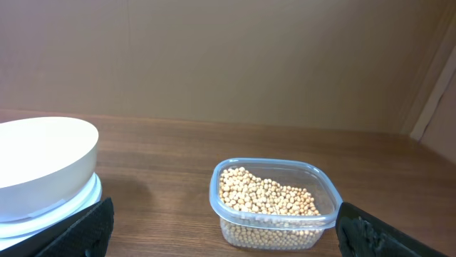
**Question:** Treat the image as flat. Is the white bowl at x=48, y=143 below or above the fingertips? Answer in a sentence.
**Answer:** The white bowl at x=48, y=143 appears above the fingertips in the image.

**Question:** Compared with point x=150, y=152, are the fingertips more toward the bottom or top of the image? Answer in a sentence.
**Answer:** The fingertips are nearer the bottom of the image than point x=150, y=152.

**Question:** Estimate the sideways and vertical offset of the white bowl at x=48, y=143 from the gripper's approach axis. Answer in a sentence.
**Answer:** The sideways and vertical offset from the gripper's axis to the white bowl at x=48, y=143 is 0.270 meters to the left and 0.094 meters down.

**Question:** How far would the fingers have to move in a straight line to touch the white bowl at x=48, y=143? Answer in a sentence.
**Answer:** The distance from the fingertips to the white bowl at x=48, y=143 is 0.368 meters.

